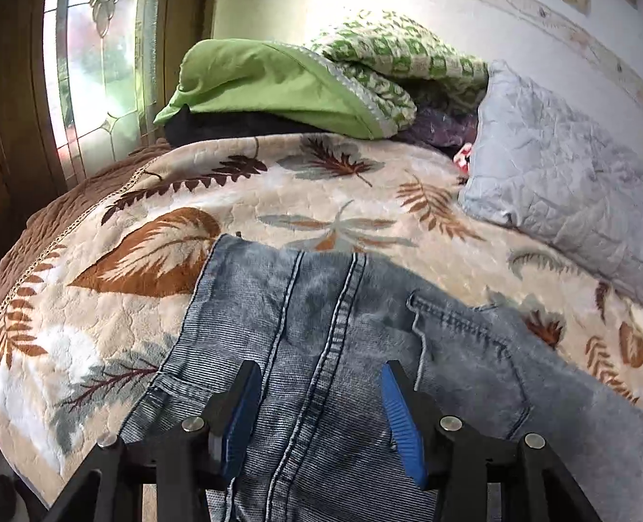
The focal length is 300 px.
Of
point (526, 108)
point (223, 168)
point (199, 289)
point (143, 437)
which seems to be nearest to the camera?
point (143, 437)

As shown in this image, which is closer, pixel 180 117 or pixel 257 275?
pixel 257 275

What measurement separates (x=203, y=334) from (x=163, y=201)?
0.692 ft

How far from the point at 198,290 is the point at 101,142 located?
0.744m

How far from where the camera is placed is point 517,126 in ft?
1.407

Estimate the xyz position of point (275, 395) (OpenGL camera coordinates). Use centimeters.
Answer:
(-2.5, -7.2, -14.8)

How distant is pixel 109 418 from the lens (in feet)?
0.464

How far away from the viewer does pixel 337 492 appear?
11.4cm

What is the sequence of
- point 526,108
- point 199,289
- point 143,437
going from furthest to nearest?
point 526,108 > point 199,289 > point 143,437

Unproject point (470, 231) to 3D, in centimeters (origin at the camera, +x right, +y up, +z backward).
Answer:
(22.4, 4.8, -40.8)

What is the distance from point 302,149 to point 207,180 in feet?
0.523

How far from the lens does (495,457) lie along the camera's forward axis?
0.057 m

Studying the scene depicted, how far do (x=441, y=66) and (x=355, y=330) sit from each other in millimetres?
553

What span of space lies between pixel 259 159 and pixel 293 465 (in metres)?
0.390

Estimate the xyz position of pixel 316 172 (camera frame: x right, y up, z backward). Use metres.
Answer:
(-0.007, 0.134, -0.434)

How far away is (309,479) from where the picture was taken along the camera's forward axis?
0.117m

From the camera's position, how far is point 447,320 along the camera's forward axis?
0.717 ft

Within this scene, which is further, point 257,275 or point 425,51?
point 425,51

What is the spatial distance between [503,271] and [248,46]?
1.671 feet

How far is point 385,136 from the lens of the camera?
0.509m

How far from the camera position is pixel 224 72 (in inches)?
15.42

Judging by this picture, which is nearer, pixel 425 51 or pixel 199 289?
pixel 199 289

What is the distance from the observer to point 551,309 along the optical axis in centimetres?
32.2
